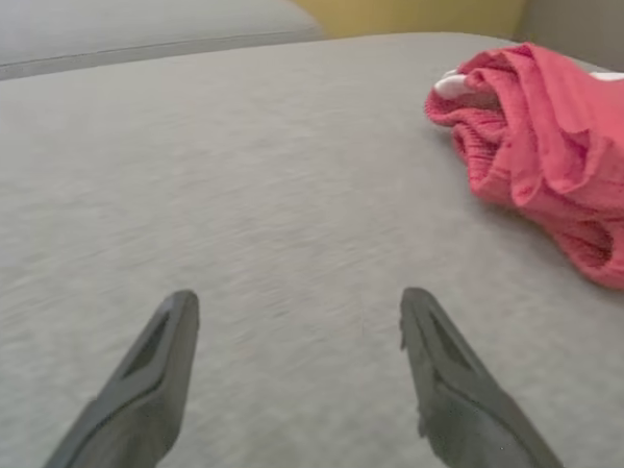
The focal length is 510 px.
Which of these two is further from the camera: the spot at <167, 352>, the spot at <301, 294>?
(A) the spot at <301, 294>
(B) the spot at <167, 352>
A
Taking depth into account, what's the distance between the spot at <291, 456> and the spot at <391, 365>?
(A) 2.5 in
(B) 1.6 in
B
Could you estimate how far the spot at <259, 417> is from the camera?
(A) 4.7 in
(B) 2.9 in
A
